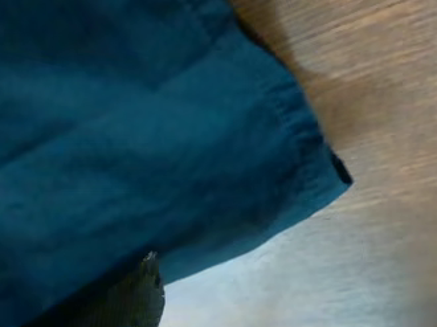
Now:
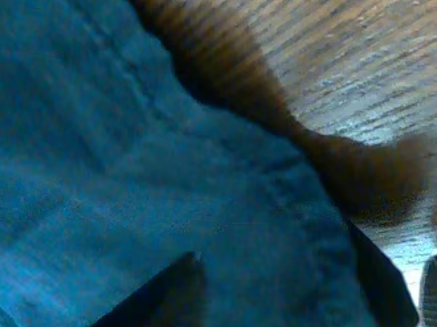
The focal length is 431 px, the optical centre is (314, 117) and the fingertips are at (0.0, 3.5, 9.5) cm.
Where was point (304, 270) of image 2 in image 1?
[287, 155]
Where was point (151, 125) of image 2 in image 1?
[208, 54]
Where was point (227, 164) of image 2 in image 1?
[244, 87]
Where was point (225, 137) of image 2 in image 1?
[253, 65]
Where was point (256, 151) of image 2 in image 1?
[268, 76]
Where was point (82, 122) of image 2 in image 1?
[147, 53]
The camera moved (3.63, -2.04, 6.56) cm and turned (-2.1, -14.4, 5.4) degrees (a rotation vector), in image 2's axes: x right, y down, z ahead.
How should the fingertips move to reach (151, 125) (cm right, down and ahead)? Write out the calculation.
In image 1: (208, 54)
Lens distortion: small
Corrected for the turn = (208, 54) rotated by (2.1, 14.4, -5.4) degrees = (312, 45)
Parallax in x = 312 − 151 = 161 px
Pixels from centre = 312 − 314 = -2 px
Depth = (focal length × move right − pixels from centre × move ahead) ÷ parallax = (431 × 3.63 − (-2) × 6.56) ÷ 161 = (1564.53 − (-13.12)) ÷ 161 = 1577.65 ÷ 161 = 9.8 cm
Right of the camera = (x − centre x) × depth ÷ focal length = (151 − 314) × 9.8 ÷ 431 = -3.7 cm
Down from the camera = (y − centre y) × depth ÷ focal length = (125 − 117) × 9.8 ÷ 431 = 0.2 cm
Offset = (right, down, depth) − fingertips = (-3.7, 0.2, 9.8) − (0.0, 3.5, 9.5) = (-3.7, -3.3, 0.3) cm
Between the fingers? no
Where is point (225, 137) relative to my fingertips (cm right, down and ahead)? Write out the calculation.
In image 1: (253, 65)
Lens distortion: small
Corrected for the turn = (253, 65) rotated by (2.1, 14.4, -5.4) degrees = (356, 50)
Parallax in x = 356 − 225 = 131 px
Pixels from centre = 356 − 314 = 42 px
Depth = (focal length × move right − pixels from centre × move ahead) ÷ parallax = (431 × 3.63 − 42 × 6.56) ÷ 131 = (1564.53 − 275.52) ÷ 131 = 1289.01 ÷ 131 = 9.8 cm
Right of the camera = (x − centre x) × depth ÷ focal length = (225 − 314) × 9.8 ÷ 431 = -2.0 cm
Down from the camera = (y − centre y) × depth ÷ focal length = (137 − 117) × 9.8 ÷ 431 = 0.5 cm
Offset = (right, down, depth) − fingertips = (-2.0, 0.5, 9.8) − (0.0, 3.5, 9.5) = (-2.0, -3.0, 0.3) cm
Between the fingers? no
